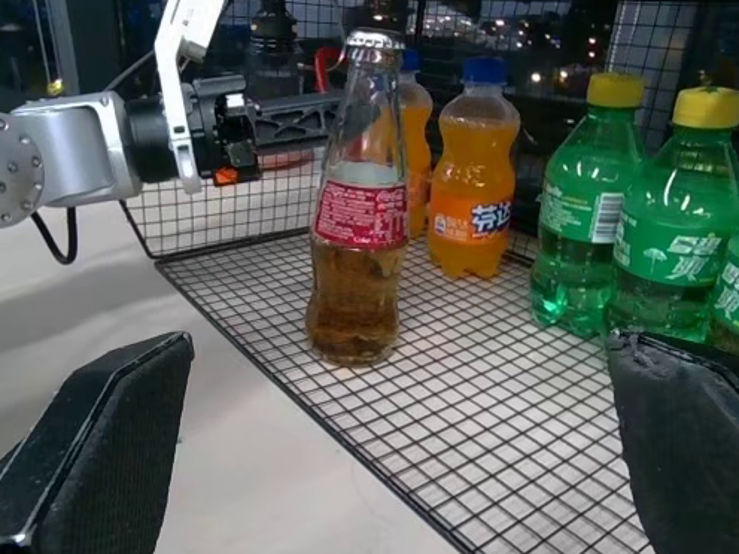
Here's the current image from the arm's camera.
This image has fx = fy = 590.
What's the distance to the spot at (240,340) from the camera position? Answer: 0.364 metres.
which of the spot at (72,404) and the spot at (46,346) does the camera see from farther away Answer: The spot at (46,346).
Is it the spot at (698,152) or the spot at (493,309) that's farther from the camera? Answer: The spot at (493,309).
How far away from the viewer does the spot at (464,198) sit? Answer: 0.430 metres.
